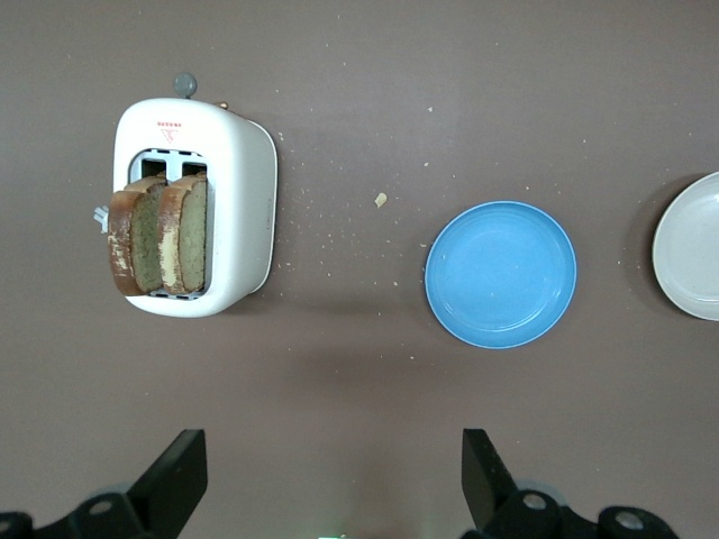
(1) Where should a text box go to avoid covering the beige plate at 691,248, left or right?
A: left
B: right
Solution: A
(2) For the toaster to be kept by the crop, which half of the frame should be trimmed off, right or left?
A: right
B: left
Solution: A
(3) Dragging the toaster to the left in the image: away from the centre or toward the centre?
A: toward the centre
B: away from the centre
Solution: B
